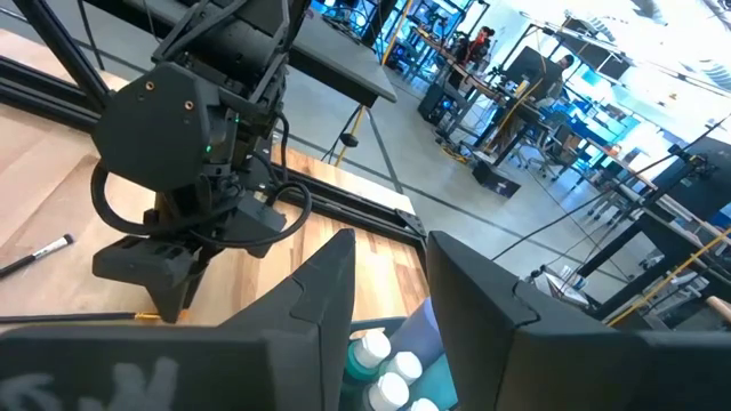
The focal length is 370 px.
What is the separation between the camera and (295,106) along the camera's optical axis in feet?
10.485

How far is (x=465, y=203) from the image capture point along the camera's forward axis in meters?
3.575

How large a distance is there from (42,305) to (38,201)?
12.7 cm

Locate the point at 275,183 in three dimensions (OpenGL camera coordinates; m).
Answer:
(-0.136, 0.038, -0.578)

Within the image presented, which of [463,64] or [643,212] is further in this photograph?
[463,64]

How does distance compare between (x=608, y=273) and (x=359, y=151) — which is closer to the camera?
(x=359, y=151)

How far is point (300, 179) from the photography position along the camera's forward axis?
634 millimetres

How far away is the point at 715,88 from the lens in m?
4.525

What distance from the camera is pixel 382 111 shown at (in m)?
4.561

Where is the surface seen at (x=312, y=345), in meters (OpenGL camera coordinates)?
(-0.008, -0.021, -0.055)

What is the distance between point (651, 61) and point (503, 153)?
246.6cm

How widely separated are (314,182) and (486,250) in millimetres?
2630

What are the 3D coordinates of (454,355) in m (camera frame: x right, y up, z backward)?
(0.021, -0.034, -0.085)

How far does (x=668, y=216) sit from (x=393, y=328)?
2.590m

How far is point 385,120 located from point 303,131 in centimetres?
167.5

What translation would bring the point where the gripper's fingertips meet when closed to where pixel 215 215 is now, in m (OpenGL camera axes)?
(-0.127, 0.012, -0.181)

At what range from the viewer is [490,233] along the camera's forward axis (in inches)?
132.02

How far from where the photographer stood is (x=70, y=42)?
16.59 inches

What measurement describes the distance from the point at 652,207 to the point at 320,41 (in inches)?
93.36

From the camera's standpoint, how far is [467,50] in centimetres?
487.9

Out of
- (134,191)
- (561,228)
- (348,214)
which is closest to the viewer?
(134,191)

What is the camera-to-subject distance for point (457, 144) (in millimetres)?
4677

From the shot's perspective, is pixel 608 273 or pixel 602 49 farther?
pixel 602 49

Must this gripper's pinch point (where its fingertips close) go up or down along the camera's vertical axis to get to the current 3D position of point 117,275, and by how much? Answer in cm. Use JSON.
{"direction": "down", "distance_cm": 2.7}

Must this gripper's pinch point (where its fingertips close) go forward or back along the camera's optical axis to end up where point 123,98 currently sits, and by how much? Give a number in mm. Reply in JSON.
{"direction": "forward", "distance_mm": 99}

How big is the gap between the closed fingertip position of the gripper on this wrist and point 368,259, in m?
0.489

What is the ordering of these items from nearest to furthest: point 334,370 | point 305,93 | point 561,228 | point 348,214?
point 334,370 → point 348,214 → point 305,93 → point 561,228
